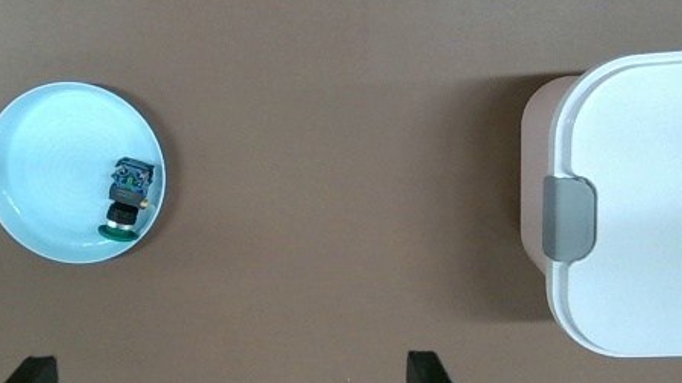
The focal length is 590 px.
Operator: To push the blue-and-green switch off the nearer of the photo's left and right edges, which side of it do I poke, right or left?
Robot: right
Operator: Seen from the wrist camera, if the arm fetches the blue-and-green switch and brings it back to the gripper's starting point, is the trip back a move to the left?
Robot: no
